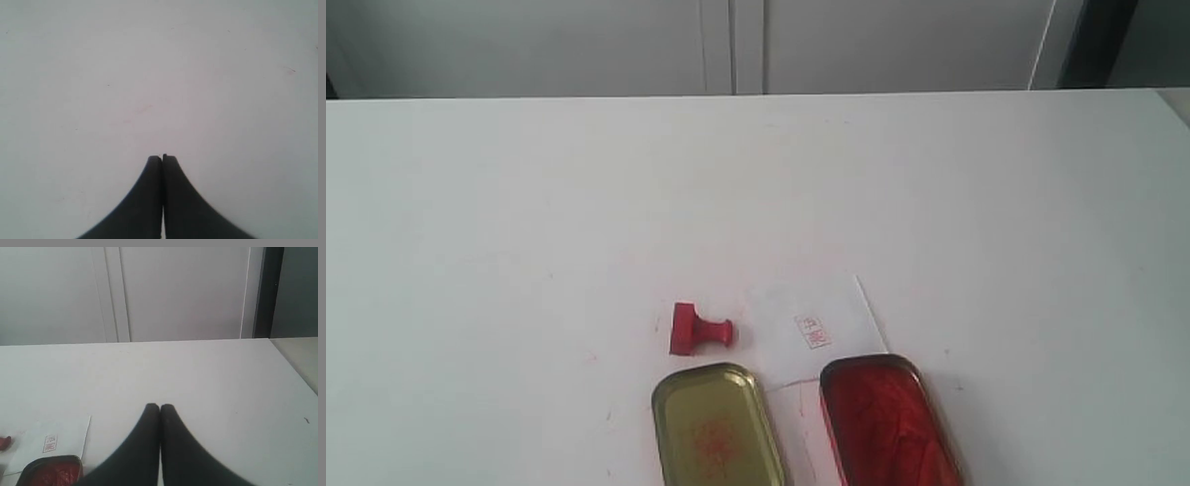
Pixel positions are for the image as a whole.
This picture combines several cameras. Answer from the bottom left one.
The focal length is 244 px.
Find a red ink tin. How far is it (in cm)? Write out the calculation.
Position in the image: (50, 471)
Opposite edges: (23, 470), (82, 470)
Apparent size = 82 - 23 = 59 px
Physical size ~ 8.4 cm
Depth = focal length * physical size / apparent size = 244 * 8.4 / 59 = 34.7 cm
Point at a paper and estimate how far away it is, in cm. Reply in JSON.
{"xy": [52, 443], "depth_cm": 41.9}
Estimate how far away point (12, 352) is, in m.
0.75
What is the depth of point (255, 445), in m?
0.38
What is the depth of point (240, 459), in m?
0.36
